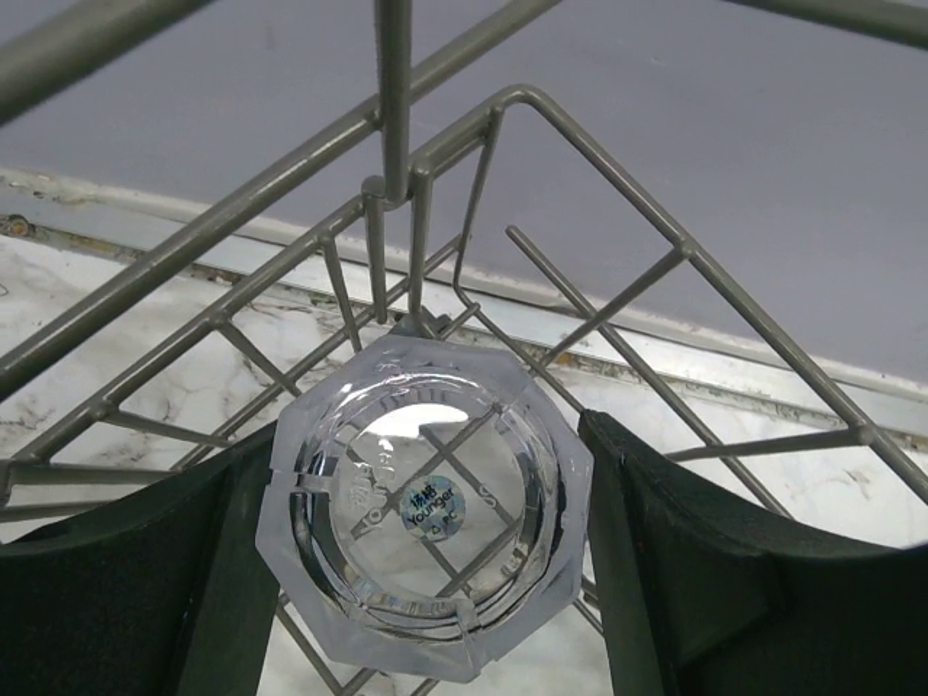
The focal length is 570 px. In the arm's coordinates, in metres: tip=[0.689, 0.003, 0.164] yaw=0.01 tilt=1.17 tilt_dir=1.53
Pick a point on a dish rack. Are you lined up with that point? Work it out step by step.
Dish rack: pixel (94, 32)
Spot straight below the gripper: (441, 426)
Error right in the picture ~ -0.039 m
Error up in the picture ~ 0.012 m
Picture right, in the arm's axes = (cos(yaw), sin(yaw)) = (cos(0.01), sin(0.01)) = (1.000, 0.010)
Picture up, in the arm's axes = (-sin(yaw), cos(yaw)) = (-0.010, 1.000)
Move = error right * picture right + error up * picture up = -0.039 * (1.000, 0.010) + 0.012 * (-0.010, 1.000) = (-0.039, 0.012) m
Target = tip + move = (0.689, 0.003) + (-0.039, 0.012) = (0.650, 0.015) m
Distance to move = sqrt((-0.039)**2 + 0.012**2) = 0.041 m
Lined up (within 0.02 m)? 0.041 >= 0.02, so no
